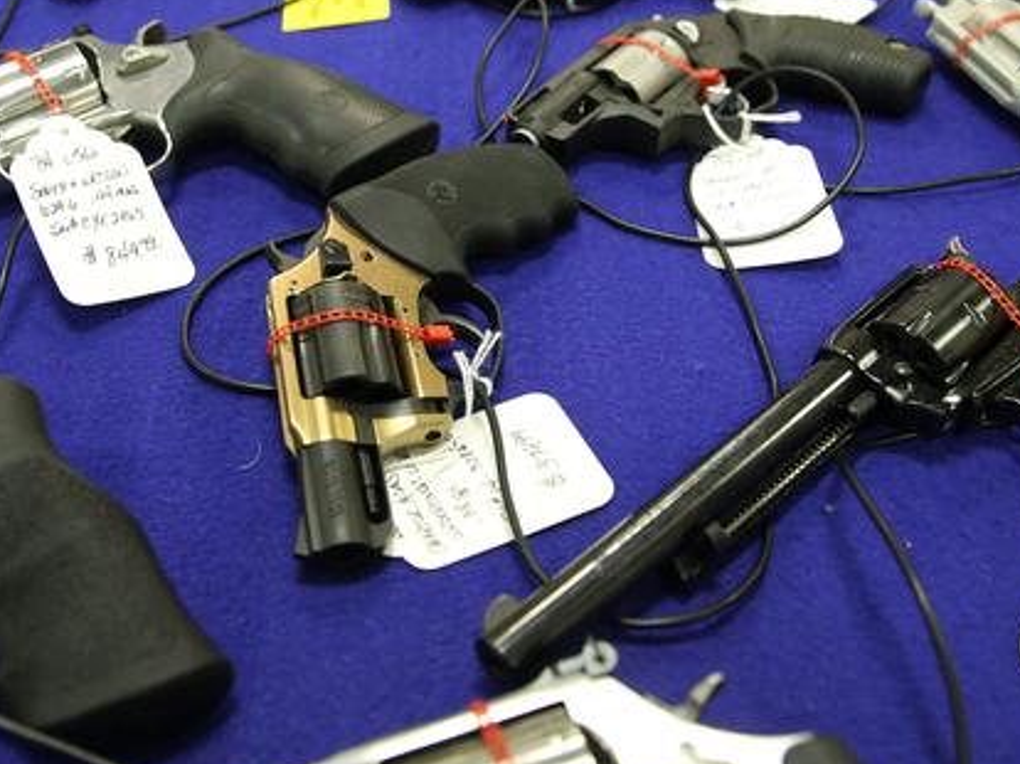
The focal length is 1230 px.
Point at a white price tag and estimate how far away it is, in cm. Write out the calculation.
Pixel: (471, 491)
Edge pixels: (385, 545), (590, 447)
Span in pixels = sqrt((590 - 385)^2 + (545 - 447)^2) = 227 px
True span ≈ 6.8 cm
Distance = focal length * true span / span in pixels = 1230 * 6.8 / 227 = 36.8 cm
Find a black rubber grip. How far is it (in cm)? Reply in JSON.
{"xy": [25, 565], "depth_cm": 33.0}
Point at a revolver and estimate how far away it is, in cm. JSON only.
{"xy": [20, 104], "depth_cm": 47.1}
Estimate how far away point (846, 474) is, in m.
0.367
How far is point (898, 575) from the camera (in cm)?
35.0
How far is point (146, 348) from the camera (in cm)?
42.2
